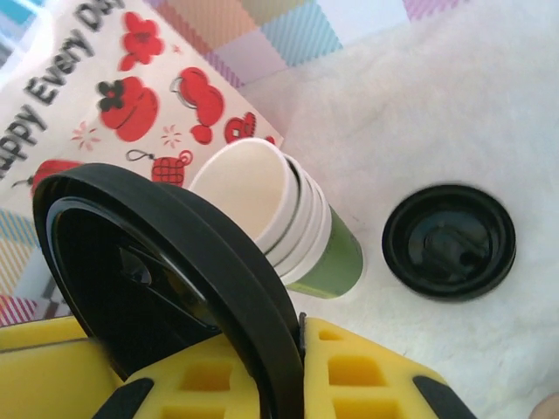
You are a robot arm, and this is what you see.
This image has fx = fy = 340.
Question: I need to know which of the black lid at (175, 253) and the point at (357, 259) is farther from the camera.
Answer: Between the point at (357, 259) and the black lid at (175, 253), the one that lies farther from the camera is the point at (357, 259).

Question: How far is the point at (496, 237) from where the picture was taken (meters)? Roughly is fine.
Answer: The camera sees the point at (496, 237) at a depth of 0.24 m.

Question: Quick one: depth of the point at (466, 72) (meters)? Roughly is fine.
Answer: From the lens, the point at (466, 72) is about 0.34 m away.

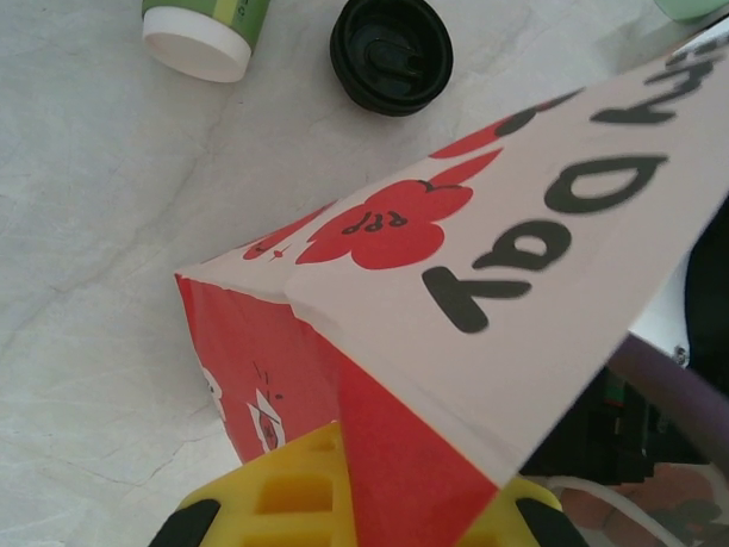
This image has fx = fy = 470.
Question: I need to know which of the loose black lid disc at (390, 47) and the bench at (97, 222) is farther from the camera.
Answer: Between the bench at (97, 222) and the loose black lid disc at (390, 47), the one that lies farther from the camera is the loose black lid disc.

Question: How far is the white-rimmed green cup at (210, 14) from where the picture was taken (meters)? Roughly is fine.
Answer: The camera sees the white-rimmed green cup at (210, 14) at a depth of 0.26 m.

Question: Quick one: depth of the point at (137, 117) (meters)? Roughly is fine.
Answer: From the lens, the point at (137, 117) is about 0.30 m away.

